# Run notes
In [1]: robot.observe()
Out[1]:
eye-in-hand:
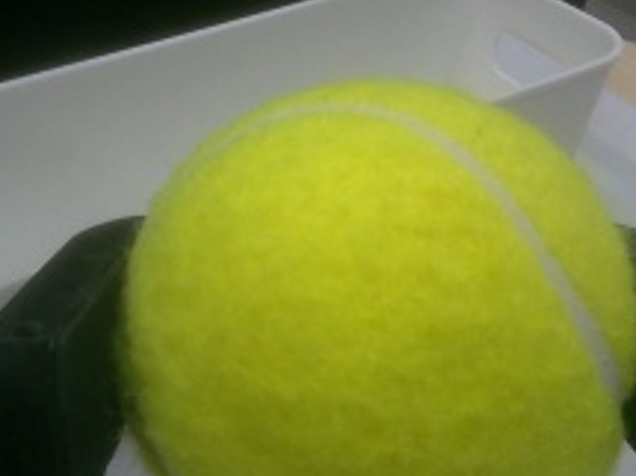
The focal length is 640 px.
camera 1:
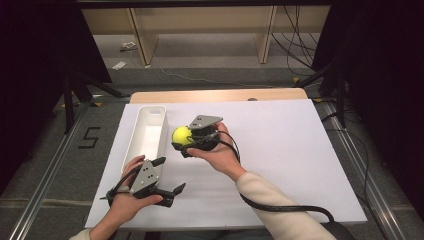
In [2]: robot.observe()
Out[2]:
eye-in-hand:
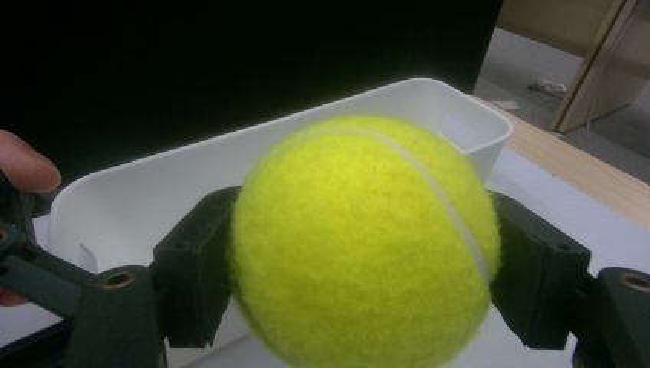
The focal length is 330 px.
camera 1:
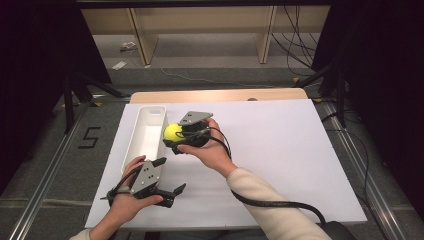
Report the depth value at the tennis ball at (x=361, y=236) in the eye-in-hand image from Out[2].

The range from the camera to the tennis ball at (x=361, y=236) in the eye-in-hand image from Out[2] is 2.6 inches.

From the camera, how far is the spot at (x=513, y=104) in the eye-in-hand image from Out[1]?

The spot at (x=513, y=104) in the eye-in-hand image from Out[1] is at a depth of 8.5 inches.

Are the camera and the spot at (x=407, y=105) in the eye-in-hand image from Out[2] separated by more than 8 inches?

Yes.

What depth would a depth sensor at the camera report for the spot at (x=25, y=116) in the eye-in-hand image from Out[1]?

From the lens, the spot at (x=25, y=116) in the eye-in-hand image from Out[1] is about 8.8 inches away.

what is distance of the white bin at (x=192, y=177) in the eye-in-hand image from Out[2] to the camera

The camera sees the white bin at (x=192, y=177) in the eye-in-hand image from Out[2] at a depth of 8.8 inches.

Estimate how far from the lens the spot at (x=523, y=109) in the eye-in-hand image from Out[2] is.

The distance between the camera and the spot at (x=523, y=109) in the eye-in-hand image from Out[2] comes out to 67.3 inches.

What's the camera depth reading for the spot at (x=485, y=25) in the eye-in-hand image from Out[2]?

The distance from the camera to the spot at (x=485, y=25) in the eye-in-hand image from Out[2] is 45.7 inches.

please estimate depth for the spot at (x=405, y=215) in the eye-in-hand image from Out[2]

The spot at (x=405, y=215) in the eye-in-hand image from Out[2] is at a depth of 2.7 inches.

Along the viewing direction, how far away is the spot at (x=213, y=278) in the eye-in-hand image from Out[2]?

Looking through the camera, the spot at (x=213, y=278) in the eye-in-hand image from Out[2] is about 2.8 inches away.

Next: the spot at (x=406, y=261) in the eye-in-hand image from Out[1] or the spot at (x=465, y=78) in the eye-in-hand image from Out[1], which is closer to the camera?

Comparing the spot at (x=406, y=261) in the eye-in-hand image from Out[1] and the spot at (x=465, y=78) in the eye-in-hand image from Out[1], the smaller distance from the camera belongs to the spot at (x=406, y=261) in the eye-in-hand image from Out[1].

